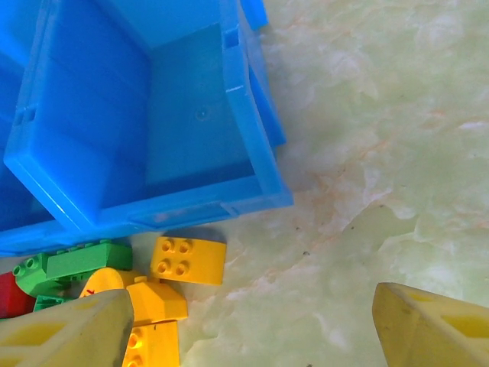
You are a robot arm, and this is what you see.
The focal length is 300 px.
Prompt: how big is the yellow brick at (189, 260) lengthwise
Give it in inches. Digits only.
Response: 2.2

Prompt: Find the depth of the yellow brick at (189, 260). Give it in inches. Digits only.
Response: 8.8

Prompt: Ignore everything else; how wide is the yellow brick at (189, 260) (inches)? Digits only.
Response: 1.2

